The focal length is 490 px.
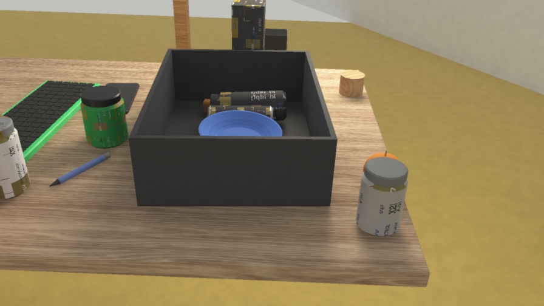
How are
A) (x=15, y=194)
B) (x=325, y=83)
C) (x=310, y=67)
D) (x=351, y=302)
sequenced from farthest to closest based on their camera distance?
(x=351, y=302) → (x=325, y=83) → (x=310, y=67) → (x=15, y=194)

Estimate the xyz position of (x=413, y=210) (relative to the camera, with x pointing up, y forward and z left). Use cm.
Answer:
(-27.4, 233.9, -67.1)

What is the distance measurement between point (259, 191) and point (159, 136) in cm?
17.1

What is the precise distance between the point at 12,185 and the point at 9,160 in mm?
43

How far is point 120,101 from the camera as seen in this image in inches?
35.50

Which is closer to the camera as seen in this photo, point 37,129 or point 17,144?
point 17,144

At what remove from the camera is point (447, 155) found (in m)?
2.806

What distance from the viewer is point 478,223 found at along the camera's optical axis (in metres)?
2.272

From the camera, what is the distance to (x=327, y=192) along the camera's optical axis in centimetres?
76.6

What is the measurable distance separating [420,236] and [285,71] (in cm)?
137.5

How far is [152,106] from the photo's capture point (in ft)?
2.738

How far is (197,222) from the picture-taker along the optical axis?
734mm

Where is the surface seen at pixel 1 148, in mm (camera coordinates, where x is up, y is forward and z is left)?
(7, 726, 397)

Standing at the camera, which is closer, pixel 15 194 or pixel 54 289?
pixel 15 194

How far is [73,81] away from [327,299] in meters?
1.187

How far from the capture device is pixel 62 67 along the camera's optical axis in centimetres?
126.7

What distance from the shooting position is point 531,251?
2110mm
